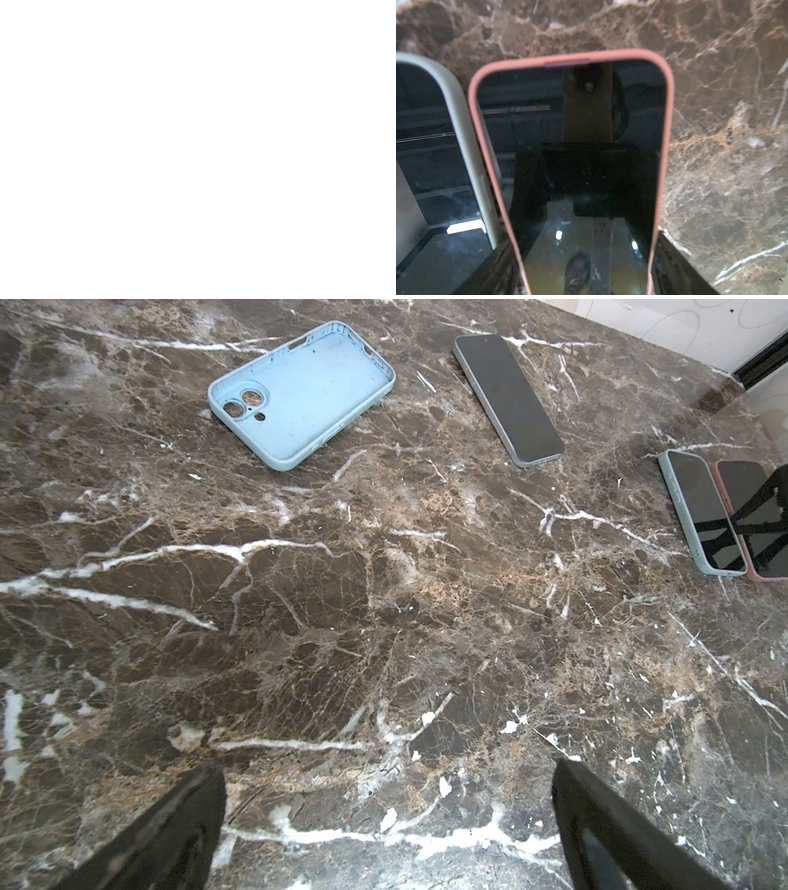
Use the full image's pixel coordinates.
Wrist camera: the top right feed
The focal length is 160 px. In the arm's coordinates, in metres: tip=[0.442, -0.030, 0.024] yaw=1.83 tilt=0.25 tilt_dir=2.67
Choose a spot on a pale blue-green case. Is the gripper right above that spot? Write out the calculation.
Pale blue-green case: at (456, 102)
Spot straight below the gripper: (580, 226)
Error right in the image: about -0.049 m
Error up in the image: about 0.072 m
Image right, in the arm's axes = (cos(yaw), sin(yaw)) = (cos(1.83), sin(1.83)) = (-0.256, 0.967)
Image up, in the arm's axes = (-sin(yaw), cos(yaw)) = (-0.967, -0.256)
Move = error right * image right + error up * image up = -0.049 * (-0.256, 0.967) + 0.072 * (-0.967, -0.256) = (-0.057, -0.066) m
Target = tip + move = (0.442, -0.030) + (-0.057, -0.066) = (0.385, -0.096) m
Distance to move = sqrt((-0.057)^2 + (-0.066)^2) = 0.087 m
Lined up (within 0.02 m)? 0.087 >= 0.02, so no
